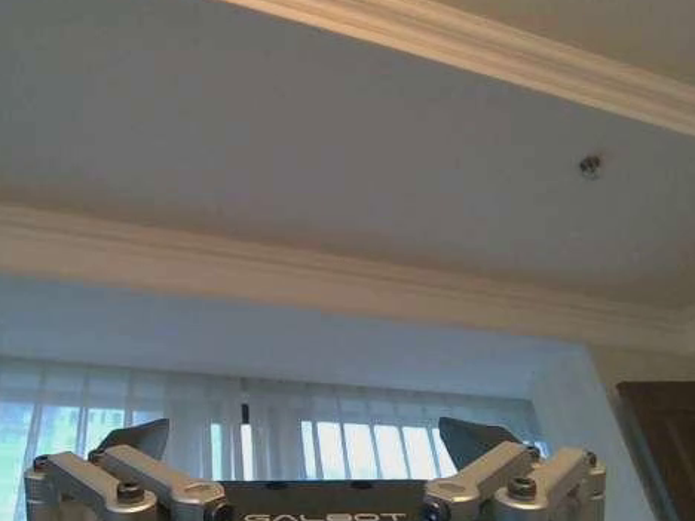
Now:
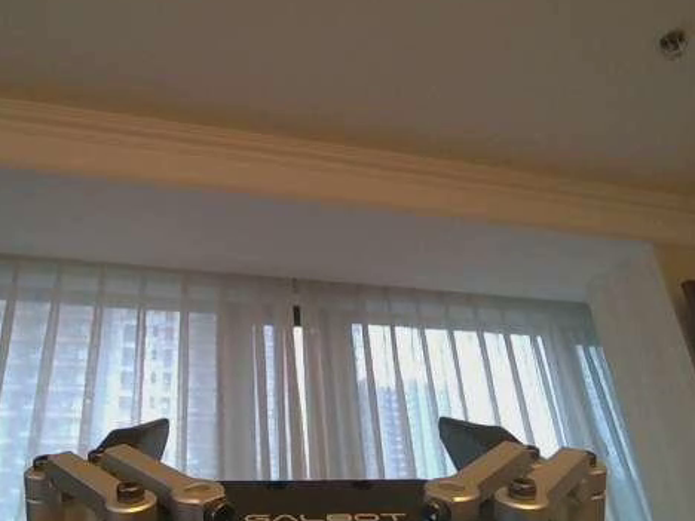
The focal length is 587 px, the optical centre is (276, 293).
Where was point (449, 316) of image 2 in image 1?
[398, 413]
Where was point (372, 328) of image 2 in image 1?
[321, 425]
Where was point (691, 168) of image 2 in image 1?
[616, 274]
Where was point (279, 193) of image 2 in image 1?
[228, 295]
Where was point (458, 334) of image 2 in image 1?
[406, 429]
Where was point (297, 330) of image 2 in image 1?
[245, 427]
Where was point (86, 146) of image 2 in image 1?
[33, 246]
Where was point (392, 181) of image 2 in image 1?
[339, 284]
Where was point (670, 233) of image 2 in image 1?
[603, 335]
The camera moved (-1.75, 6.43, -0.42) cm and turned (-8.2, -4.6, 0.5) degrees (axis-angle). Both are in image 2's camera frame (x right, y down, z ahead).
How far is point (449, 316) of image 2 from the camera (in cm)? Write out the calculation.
In image 1: (398, 413)
Lens distortion: small
Corrected for the turn = (398, 413) rotated by (8.2, 4.6, -0.5) degrees = (446, 328)
Disparity in y = 328 - 316 = 12 px
Pixels from centre = 328 - 293 = 35 px
Depth = (focal length × move down - pixels from centre × move ahead) / disparity = (587 × 6.43 - 35 × (-0.42)) / 12 = (3774.41 - (-14.7)) / 12 = 3789.11 / 12 = 315.8 cm
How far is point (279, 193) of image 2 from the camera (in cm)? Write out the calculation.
In image 1: (228, 295)
Lens distortion: small
Corrected for the turn = (228, 295) rotated by (8.2, 4.6, -0.5) degrees = (275, 211)
Disparity in y = 211 - 193 = 18 px
Pixels from centre = 211 - 293 = -82 px
Depth = (focal length × move down - pixels from centre × move ahead) / disparity = (587 × 6.43 - (-82) × (-0.42)) / 18 = (3774.41 - 34.44) / 18 = 3739.97 / 18 = 207.8 cm
